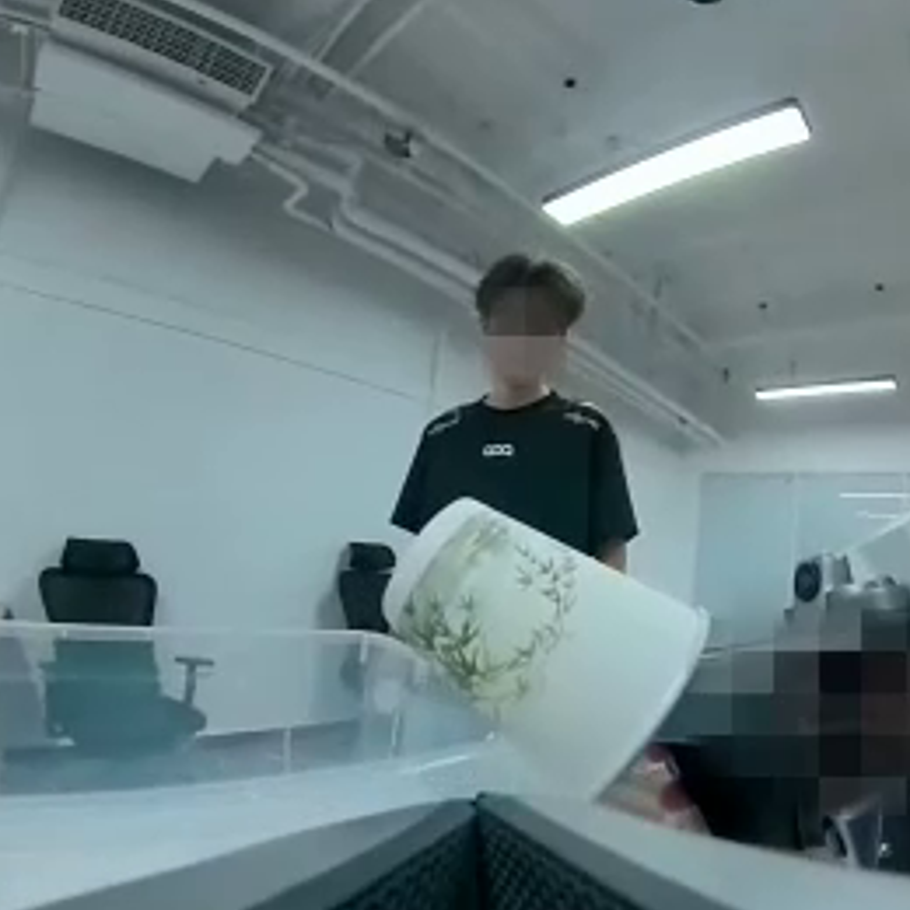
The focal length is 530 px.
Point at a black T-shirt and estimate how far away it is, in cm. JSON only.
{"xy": [540, 463], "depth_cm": 107.1}
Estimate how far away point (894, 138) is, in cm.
211.2
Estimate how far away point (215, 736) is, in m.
0.613
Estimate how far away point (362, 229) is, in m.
2.484
